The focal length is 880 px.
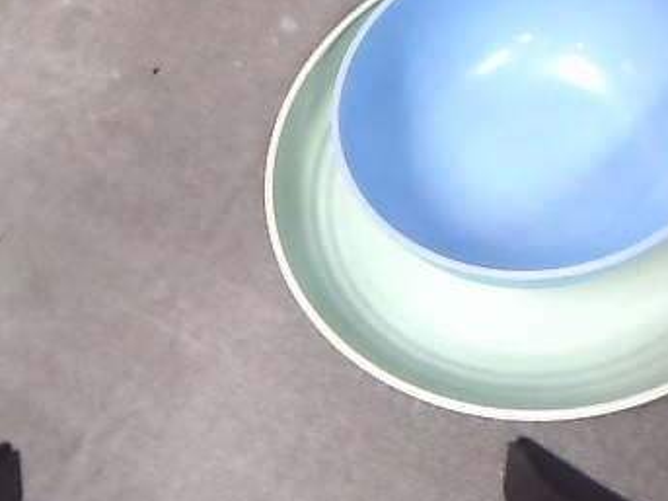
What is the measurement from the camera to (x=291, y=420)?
0.342 metres

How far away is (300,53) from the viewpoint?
0.408 m

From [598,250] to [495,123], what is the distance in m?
0.070

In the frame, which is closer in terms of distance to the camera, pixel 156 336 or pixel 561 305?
pixel 561 305

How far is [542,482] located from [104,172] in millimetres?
330

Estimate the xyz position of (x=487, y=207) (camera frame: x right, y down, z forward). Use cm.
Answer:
(6.1, -1.7, 35.9)

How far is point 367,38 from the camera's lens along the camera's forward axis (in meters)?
0.344

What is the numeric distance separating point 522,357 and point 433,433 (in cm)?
4.3

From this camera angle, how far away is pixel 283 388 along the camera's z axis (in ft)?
1.141

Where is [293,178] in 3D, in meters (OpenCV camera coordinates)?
(-0.017, -0.030, 0.366)

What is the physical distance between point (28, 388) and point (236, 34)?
0.191m

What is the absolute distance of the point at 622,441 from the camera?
31.5 centimetres

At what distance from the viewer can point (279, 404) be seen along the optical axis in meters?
0.346

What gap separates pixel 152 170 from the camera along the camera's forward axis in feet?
1.311

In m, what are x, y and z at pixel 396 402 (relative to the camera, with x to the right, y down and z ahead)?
(0.024, 0.058, 0.337)

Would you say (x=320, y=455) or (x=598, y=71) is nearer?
(x=320, y=455)

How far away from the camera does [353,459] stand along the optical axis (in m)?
0.332

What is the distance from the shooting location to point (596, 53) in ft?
1.211

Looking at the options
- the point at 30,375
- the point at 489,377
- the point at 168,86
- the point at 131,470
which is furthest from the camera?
the point at 168,86

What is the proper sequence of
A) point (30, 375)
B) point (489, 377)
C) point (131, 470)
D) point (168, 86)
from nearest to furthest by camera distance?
point (489, 377) → point (131, 470) → point (30, 375) → point (168, 86)

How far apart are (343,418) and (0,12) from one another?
0.948 feet

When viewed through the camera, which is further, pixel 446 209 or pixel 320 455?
pixel 446 209

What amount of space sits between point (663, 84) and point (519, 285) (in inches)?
4.15
